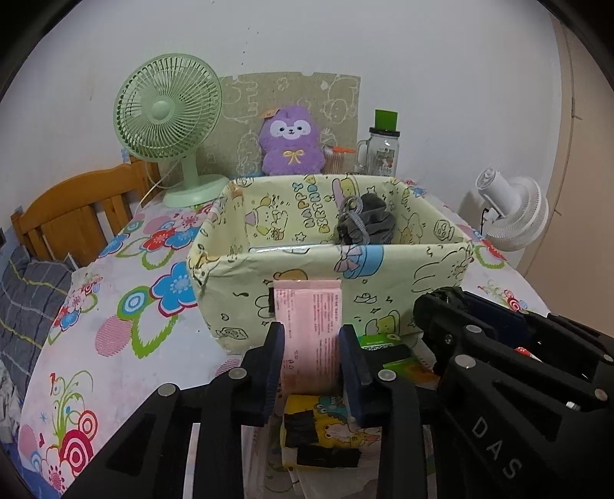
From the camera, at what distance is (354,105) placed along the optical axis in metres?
0.52

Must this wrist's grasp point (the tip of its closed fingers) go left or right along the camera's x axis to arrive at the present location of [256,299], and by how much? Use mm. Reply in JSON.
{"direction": "left", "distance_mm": 31}

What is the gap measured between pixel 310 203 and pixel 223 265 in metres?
0.16

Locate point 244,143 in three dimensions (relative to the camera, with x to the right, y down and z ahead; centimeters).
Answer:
(-17.1, -32.9, 54.6)

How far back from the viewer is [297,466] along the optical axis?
95mm

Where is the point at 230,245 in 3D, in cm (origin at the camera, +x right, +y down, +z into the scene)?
(-6.9, -2.0, 19.7)

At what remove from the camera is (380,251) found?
13.1 cm

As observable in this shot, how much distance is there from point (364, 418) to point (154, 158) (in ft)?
1.64

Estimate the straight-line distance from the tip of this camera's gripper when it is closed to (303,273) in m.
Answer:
0.03

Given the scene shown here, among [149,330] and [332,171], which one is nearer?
[149,330]

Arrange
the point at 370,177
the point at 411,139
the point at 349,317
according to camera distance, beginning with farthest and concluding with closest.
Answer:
the point at 411,139
the point at 370,177
the point at 349,317

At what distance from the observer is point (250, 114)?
50.0 centimetres

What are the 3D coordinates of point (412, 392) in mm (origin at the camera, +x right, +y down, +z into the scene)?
(33, 40, 64)

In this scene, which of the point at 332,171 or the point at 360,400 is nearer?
the point at 360,400

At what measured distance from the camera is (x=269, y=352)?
0.09 meters

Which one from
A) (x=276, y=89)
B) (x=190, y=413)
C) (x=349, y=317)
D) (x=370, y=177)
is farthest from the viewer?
(x=276, y=89)

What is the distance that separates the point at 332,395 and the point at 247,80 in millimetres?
654

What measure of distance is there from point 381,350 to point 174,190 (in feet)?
1.78

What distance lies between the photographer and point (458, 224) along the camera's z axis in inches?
15.44

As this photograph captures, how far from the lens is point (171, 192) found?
1.514 ft

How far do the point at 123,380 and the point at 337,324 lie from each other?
0.656ft

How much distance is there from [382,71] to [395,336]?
664 millimetres

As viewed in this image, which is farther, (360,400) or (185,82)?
(185,82)

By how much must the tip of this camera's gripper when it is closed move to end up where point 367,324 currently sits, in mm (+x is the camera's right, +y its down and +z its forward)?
(44, 8, 41)

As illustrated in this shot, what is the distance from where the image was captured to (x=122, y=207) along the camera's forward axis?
54.1cm

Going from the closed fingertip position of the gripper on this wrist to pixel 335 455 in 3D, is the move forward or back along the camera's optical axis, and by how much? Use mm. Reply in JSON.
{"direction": "back", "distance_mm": 36}

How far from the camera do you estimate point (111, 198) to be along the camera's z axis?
513mm
